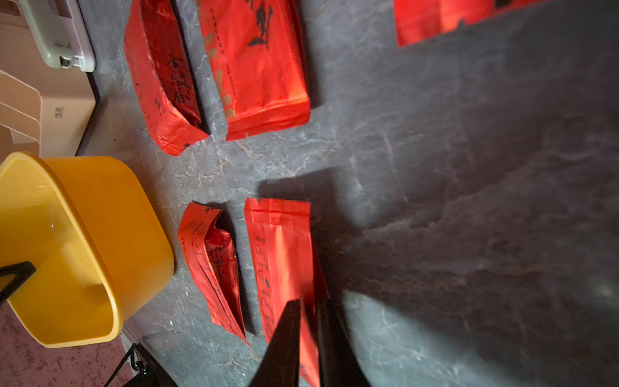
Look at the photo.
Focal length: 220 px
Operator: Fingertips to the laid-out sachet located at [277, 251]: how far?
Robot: 1.2 inches.
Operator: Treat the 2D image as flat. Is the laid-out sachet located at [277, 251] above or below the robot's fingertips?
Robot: Above.
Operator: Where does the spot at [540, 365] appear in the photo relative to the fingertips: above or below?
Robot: Below.
